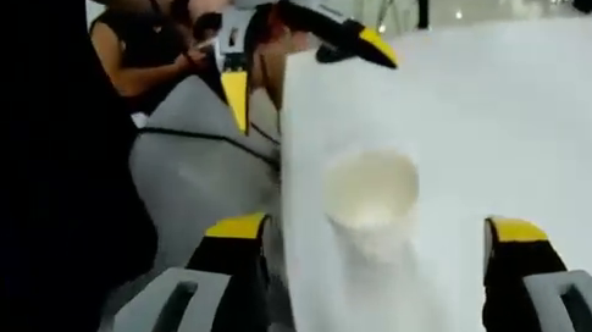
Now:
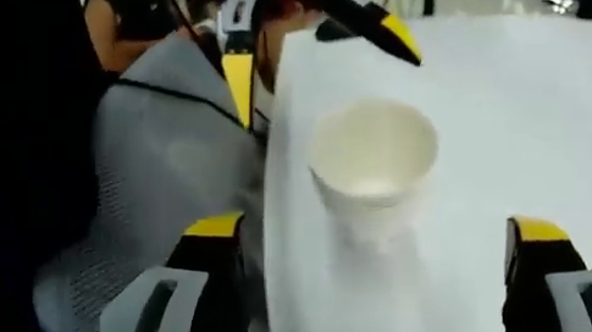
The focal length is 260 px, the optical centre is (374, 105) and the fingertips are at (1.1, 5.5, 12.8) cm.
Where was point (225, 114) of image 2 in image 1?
[240, 146]
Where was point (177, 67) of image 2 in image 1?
[193, 112]
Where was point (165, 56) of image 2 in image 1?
[181, 105]
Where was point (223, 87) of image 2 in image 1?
[228, 111]
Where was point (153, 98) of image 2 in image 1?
[174, 140]
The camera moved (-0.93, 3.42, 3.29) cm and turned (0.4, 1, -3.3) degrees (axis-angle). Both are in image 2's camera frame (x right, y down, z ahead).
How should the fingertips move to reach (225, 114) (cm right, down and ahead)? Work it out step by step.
Same point in image 1: (240, 146)
Lens distortion: too large to triangulate
Estimated depth ≈ 26.3 cm
Right of the camera ≈ -17.2 cm
Down from the camera ≈ 0.9 cm
Offset = (right, down, depth) - fingertips = (-17.2, 0.9, 26.3) - (1.1, 5.5, 12.8) = (-18.3, -4.6, 13.5) cm
Between the fingers? no
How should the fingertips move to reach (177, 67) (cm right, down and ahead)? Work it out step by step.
Same point in image 1: (193, 112)
Lens distortion: too large to triangulate
Estimated depth ≈ 21.1 cm
Right of the camera ≈ -20.6 cm
Down from the camera ≈ -4.0 cm
Offset = (right, down, depth) - fingertips = (-20.6, -4.0, 21.1) - (1.1, 5.5, 12.8) = (-21.7, -9.5, 8.3) cm
Between the fingers? no
